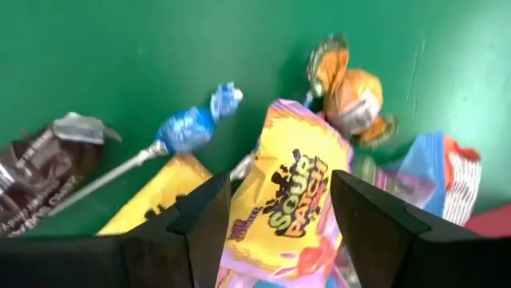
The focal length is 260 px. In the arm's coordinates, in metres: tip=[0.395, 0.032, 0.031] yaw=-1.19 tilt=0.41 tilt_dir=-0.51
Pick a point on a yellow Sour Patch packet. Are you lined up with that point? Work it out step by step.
Yellow Sour Patch packet: at (294, 186)
Going straight down, the gripper lands at: (278, 187)
Error right in the image ~ 0.009 m
Error up in the image ~ 0.000 m
Image right, in the arm's axes = (cos(yaw), sin(yaw)) = (cos(-1.19), sin(-1.19)) = (0.372, -0.928)
Image up, in the arm's axes = (-sin(yaw), cos(yaw)) = (0.928, 0.372)
Move = error right * image right + error up * image up = 0.009 * (0.372, -0.928) + 0.000 * (0.928, 0.372) = (0.003, -0.008) m
New position = tip + move = (0.395, 0.032) + (0.003, -0.008) = (0.398, 0.024) m
Length of the move = sqrt(0.003**2 + (-0.008)**2) = 0.009 m
Lined up (within 0.02 m)? 0.009 < 0.02, so yes
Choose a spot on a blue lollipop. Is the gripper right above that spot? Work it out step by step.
Blue lollipop: at (185, 128)
Going straight down, the gripper lands at: (278, 187)
Error right in the image ~ -0.036 m
Error up in the image ~ 0.025 m
Image right, in the arm's axes = (cos(yaw), sin(yaw)) = (cos(-1.19), sin(-1.19)) = (0.372, -0.928)
Image up, in the arm's axes = (-sin(yaw), cos(yaw)) = (0.928, 0.372)
Move = error right * image right + error up * image up = -0.036 * (0.372, -0.928) + 0.025 * (0.928, 0.372) = (0.010, 0.043) m
New position = tip + move = (0.395, 0.032) + (0.010, 0.043) = (0.405, 0.075) m
Length of the move = sqrt(0.010**2 + 0.043**2) = 0.044 m
Lined up (within 0.02 m)? 0.044 >= 0.02, so no
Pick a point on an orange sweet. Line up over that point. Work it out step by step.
Orange sweet: at (352, 94)
Going straight down, the gripper lands at: (278, 187)
Error right in the image ~ 0.046 m
Error up in the image ~ 0.041 m
Image right, in the arm's axes = (cos(yaw), sin(yaw)) = (cos(-1.19), sin(-1.19)) = (0.372, -0.928)
Image up, in the arm's axes = (-sin(yaw), cos(yaw)) = (0.928, 0.372)
Move = error right * image right + error up * image up = 0.046 * (0.372, -0.928) + 0.041 * (0.928, 0.372) = (0.055, -0.027) m
New position = tip + move = (0.395, 0.032) + (0.055, -0.027) = (0.450, 0.005) m
Length of the move = sqrt(0.055**2 + (-0.027)**2) = 0.061 m
Lined up before moving (within 0.02 m)? 0.061 >= 0.02, so no
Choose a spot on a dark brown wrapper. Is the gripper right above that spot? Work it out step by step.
Dark brown wrapper: at (41, 163)
Going straight down, the gripper lands at: (278, 187)
Error right in the image ~ -0.086 m
Error up in the image ~ 0.014 m
Image right, in the arm's axes = (cos(yaw), sin(yaw)) = (cos(-1.19), sin(-1.19)) = (0.372, -0.928)
Image up, in the arm's axes = (-sin(yaw), cos(yaw)) = (0.928, 0.372)
Move = error right * image right + error up * image up = -0.086 * (0.372, -0.928) + 0.014 * (0.928, 0.372) = (-0.019, 0.085) m
New position = tip + move = (0.395, 0.032) + (-0.019, 0.085) = (0.376, 0.117) m
Length of the move = sqrt((-0.019)**2 + 0.085**2) = 0.087 m
Lined up (within 0.02 m)? 0.087 >= 0.02, so no
